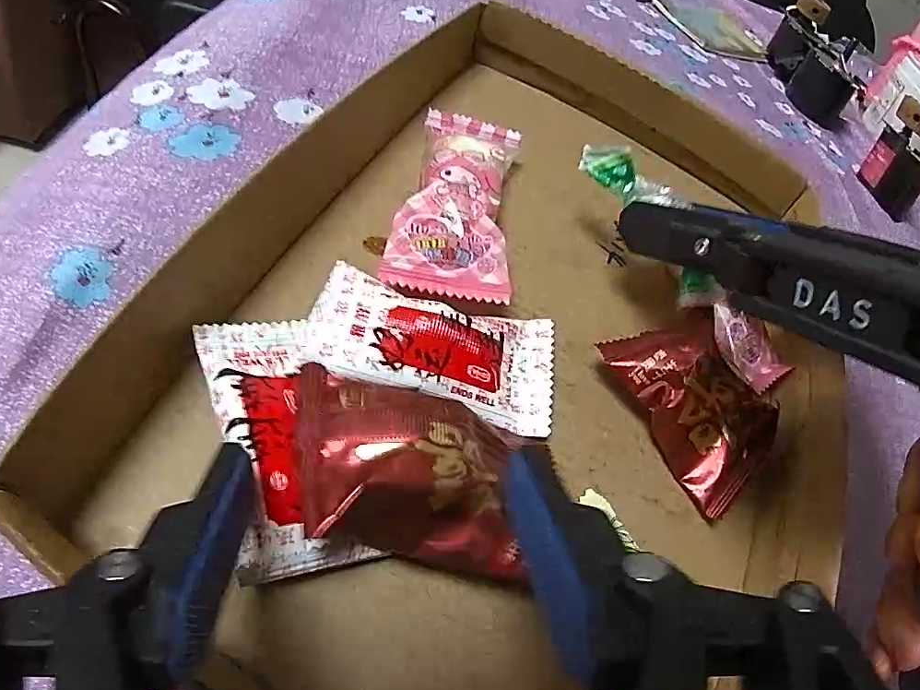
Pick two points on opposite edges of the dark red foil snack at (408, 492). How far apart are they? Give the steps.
Actual size ≈ 4.0 cm
Edges: (394, 552), (431, 397)
Size in pixels = √((431 - 394)² + (552 - 397)²) = 159 px
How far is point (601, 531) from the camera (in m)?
0.08
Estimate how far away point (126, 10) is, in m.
1.02
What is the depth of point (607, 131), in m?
0.27
